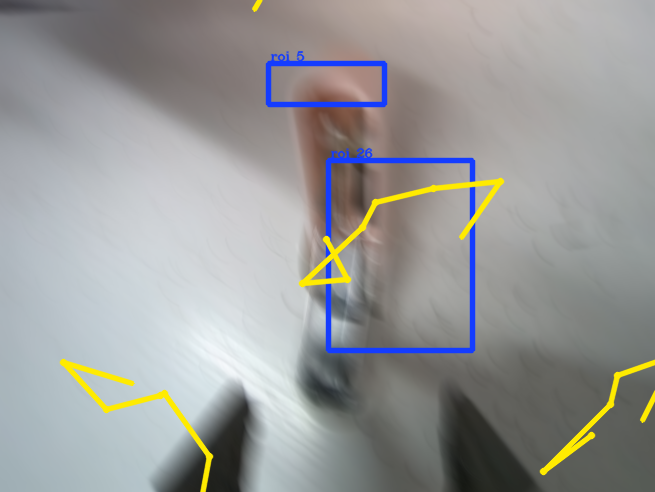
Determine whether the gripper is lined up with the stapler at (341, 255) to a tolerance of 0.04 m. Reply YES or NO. YES.
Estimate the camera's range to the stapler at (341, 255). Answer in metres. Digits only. 0.118
